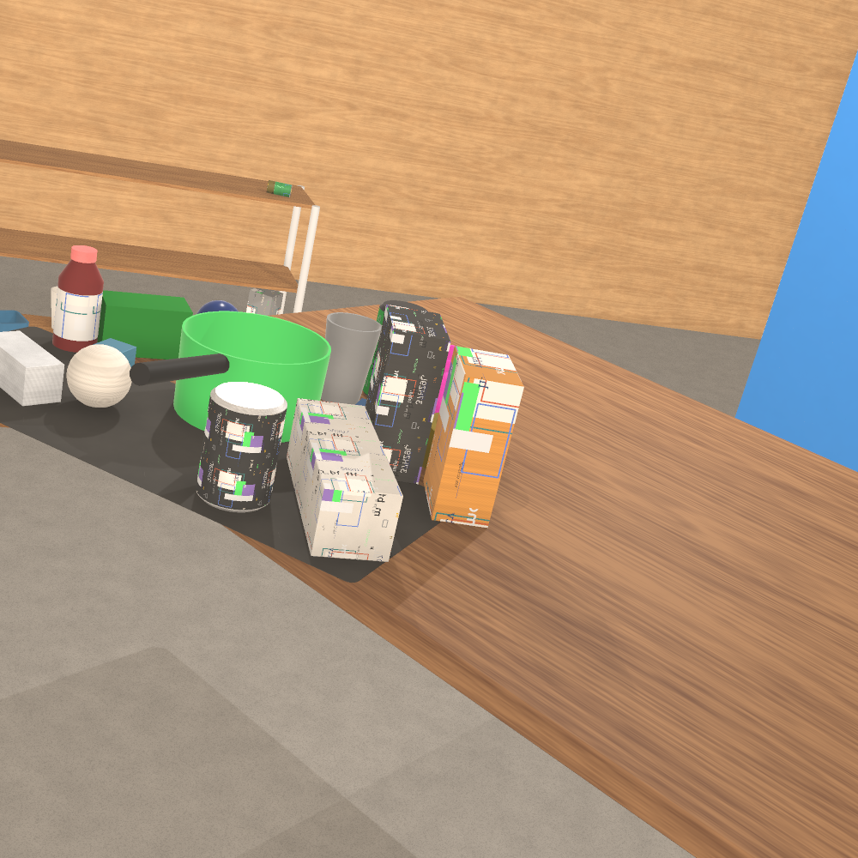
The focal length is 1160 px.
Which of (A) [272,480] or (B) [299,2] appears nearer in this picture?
(A) [272,480]

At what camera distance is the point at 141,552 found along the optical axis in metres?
2.566

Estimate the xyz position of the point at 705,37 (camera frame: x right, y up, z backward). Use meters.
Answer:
(1.176, 1.664, -4.913)

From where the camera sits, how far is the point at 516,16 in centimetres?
465.8

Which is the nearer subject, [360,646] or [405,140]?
[360,646]

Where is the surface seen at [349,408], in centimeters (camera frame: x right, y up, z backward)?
(-8.5, 2.2, -123.7)

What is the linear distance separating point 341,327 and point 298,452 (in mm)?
245

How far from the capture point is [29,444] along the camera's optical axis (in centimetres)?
294.1

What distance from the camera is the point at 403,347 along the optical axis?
3.950 ft

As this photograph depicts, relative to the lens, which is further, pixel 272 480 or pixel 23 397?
pixel 23 397

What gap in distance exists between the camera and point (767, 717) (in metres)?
0.983

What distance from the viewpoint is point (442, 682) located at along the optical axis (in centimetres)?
234.9

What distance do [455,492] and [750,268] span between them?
15.055 ft

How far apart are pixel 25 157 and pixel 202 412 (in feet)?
5.901

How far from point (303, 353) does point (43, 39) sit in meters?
3.373

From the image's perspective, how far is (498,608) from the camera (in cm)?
105.6

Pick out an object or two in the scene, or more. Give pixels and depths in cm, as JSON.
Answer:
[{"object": "ball", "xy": [99, 376], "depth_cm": 123.6}, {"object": "bottle", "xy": [78, 301], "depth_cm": 139.0}]

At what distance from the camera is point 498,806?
2034 mm
